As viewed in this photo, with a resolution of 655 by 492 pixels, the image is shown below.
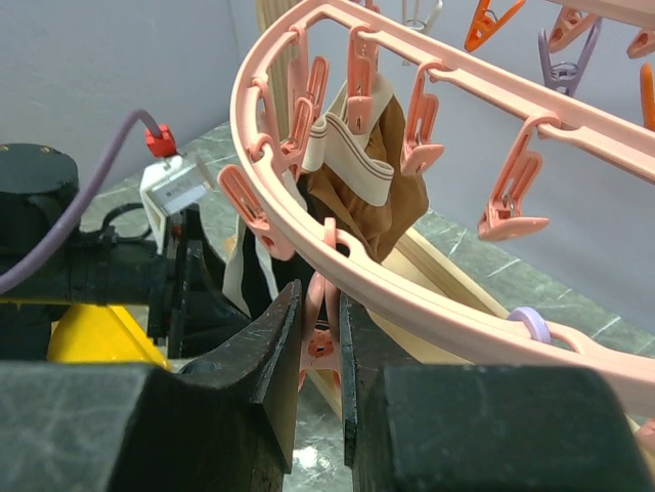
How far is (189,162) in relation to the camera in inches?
11.31

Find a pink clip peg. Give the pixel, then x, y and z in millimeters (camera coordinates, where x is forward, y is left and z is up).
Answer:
[319,354], at (144, 6, -39)

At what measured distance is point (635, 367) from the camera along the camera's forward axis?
9.7 cm

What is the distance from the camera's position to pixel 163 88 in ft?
2.378

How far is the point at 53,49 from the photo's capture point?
570 mm

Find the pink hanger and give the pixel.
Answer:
(430, 313)

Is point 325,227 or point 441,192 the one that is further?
point 441,192

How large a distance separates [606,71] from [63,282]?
54.6 centimetres

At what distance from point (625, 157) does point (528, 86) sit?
4.9 cm

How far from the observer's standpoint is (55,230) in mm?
248

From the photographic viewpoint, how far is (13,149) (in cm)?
25.9

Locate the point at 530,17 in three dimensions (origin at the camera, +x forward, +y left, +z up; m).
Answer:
(0.443, -0.217, 0.252)

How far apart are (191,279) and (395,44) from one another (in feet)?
0.706

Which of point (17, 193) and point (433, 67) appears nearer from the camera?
point (433, 67)

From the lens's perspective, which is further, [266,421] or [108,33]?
[108,33]

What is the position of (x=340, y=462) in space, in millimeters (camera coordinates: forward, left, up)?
(441, -5, -242)

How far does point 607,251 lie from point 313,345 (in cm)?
52.3

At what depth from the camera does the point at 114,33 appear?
0.618 meters

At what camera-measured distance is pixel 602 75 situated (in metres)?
0.425
